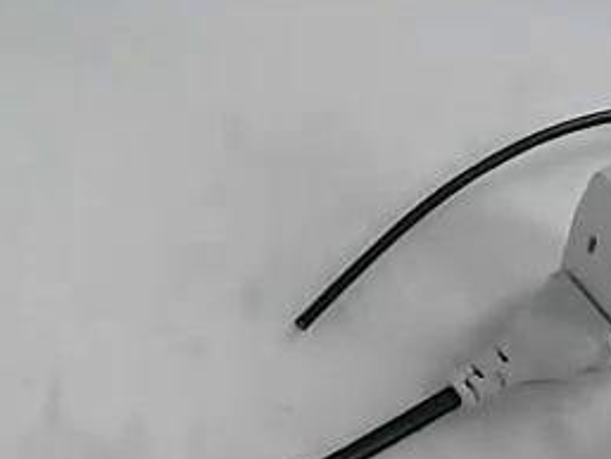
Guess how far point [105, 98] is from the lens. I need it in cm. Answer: Roughly 25.0 cm.
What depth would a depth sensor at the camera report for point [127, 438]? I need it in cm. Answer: 21.1 cm from the camera.
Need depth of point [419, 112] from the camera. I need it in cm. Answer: Its depth is about 25.4 cm.
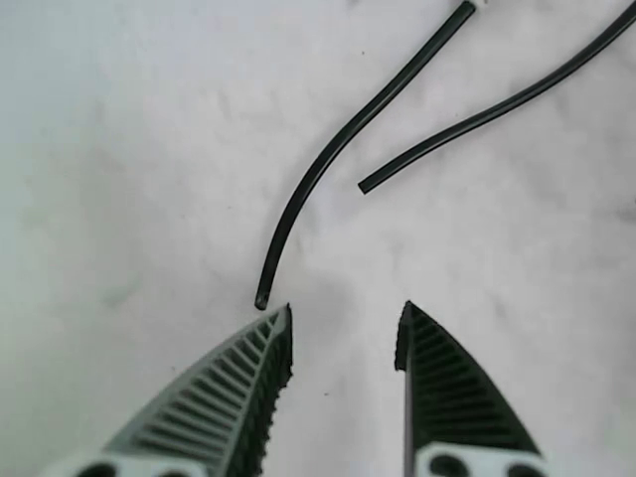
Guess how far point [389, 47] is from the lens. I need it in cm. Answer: Roughly 13.8 cm.
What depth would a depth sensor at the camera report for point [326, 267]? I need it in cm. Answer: 14.2 cm from the camera.
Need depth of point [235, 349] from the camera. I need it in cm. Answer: Its depth is about 10.8 cm.
